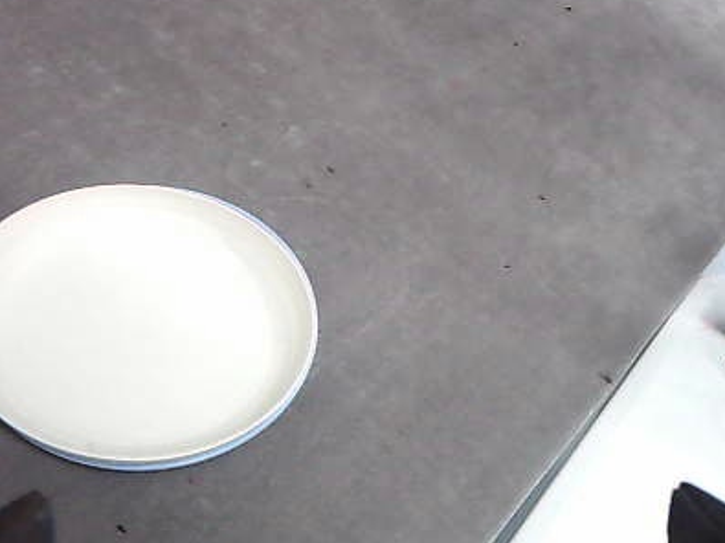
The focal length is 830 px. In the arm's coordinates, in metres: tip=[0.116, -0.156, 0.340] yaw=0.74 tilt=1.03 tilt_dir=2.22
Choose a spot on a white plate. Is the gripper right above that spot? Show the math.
White plate: pixel (133, 323)
Going straight down, the gripper lands: below the picture
Error right in the picture ≈ -0.097 m
Error up in the picture ≈ 0.254 m
Picture right, in the arm's axes = (cos(yaw), sin(yaw)) = (cos(0.74), sin(0.74)) = (0.738, 0.674)
Picture up, in the arm's axes = (-sin(yaw), cos(yaw)) = (-0.674, 0.738)
Move = error right × picture right + error up × picture up = -0.097 × (0.738, 0.674) + 0.254 × (-0.674, 0.738) = (-0.243, 0.122) m
New position = tip + move = (0.116, -0.156) + (-0.243, 0.122) = (-0.127, -0.034) m
Distance to move = √((-0.243)² + 0.122²) = 0.272 m
Lined up (within 0.02 m)? 0.272 ≥ 0.02, so no
